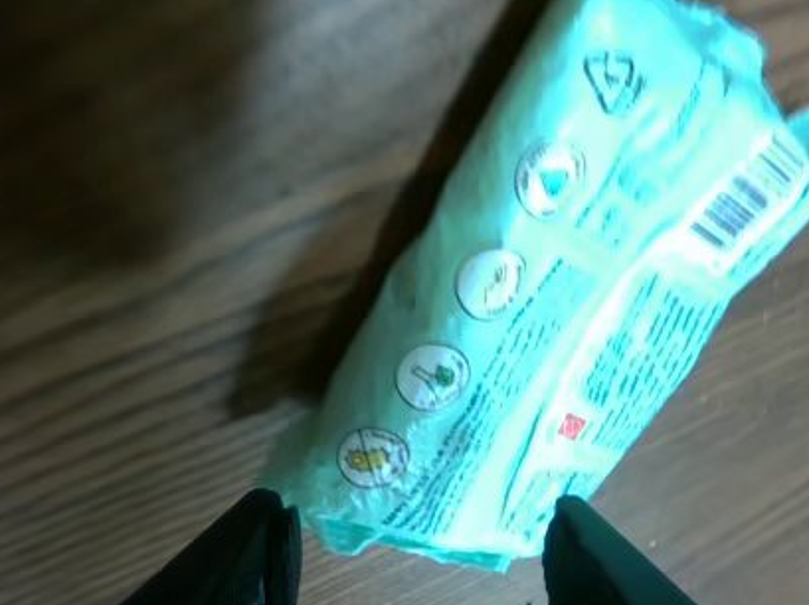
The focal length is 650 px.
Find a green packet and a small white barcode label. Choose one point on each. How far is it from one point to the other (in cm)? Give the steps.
Green packet: pixel (637, 184), depth: about 11.4 cm
Small white barcode label: pixel (764, 184), depth: about 12.3 cm
Gap across the image: about 2.8 cm
Depth gap = 12.3 - 11.4 = 0.9 cm
Total distance = sqrt(gap across the image^2 + depth gap^2) = sqrt(2.8^2 + 0.9^2) = 2.9 cm
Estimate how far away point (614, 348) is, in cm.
12.7
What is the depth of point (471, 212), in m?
0.11
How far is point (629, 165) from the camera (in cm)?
11.2
